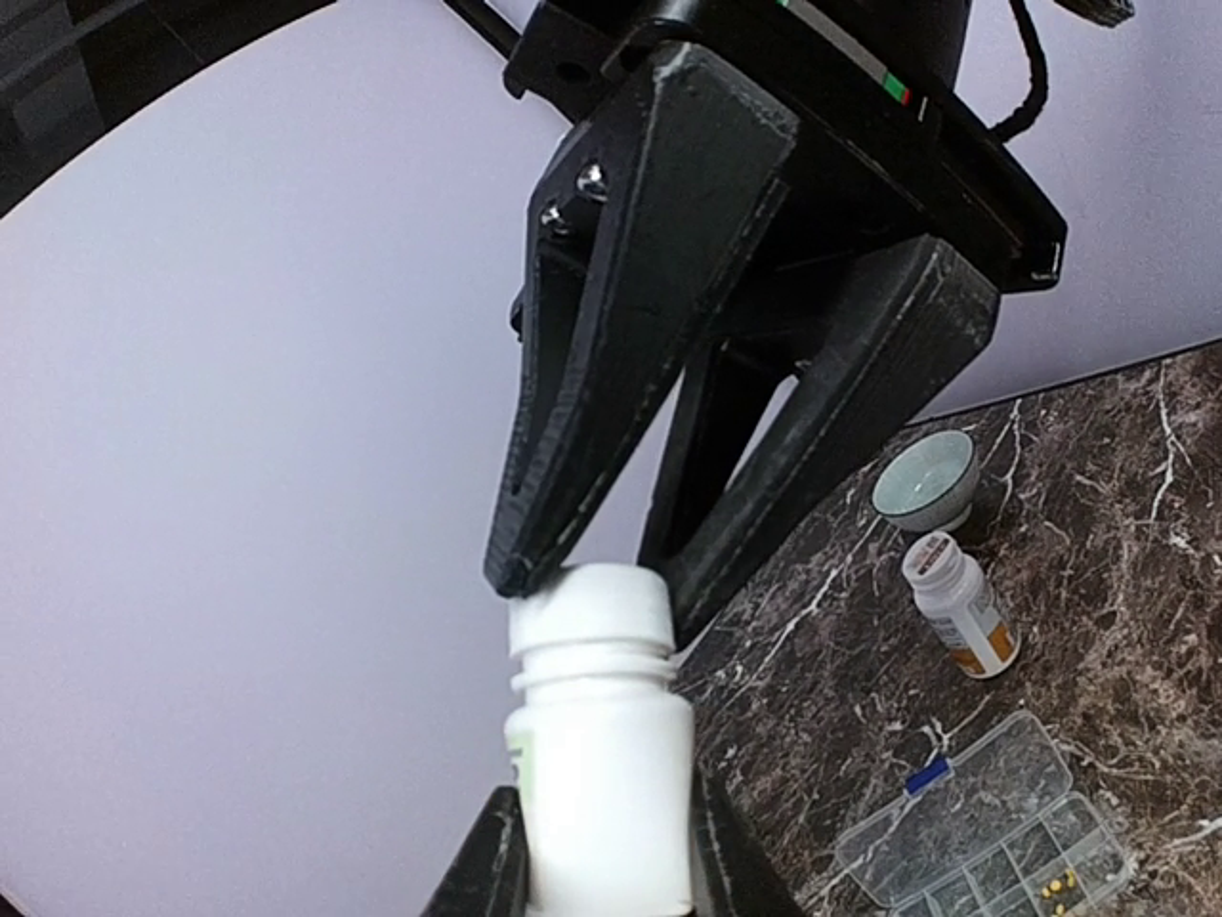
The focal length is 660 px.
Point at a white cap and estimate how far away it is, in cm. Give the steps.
Pixel: (592, 602)
Opposite edges: (511, 611), (669, 606)
Apparent size = √((669 - 511)² + (611 - 606)²) = 158 px
Real size ≈ 2.3 cm
Distance from the camera = focal length · real size / apparent size = 660 · 2.3 / 158 = 9.6 cm
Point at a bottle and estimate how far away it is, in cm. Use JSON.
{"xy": [600, 740], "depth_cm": 7.8}
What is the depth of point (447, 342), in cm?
71.0
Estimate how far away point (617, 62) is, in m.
0.08
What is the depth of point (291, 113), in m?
0.67
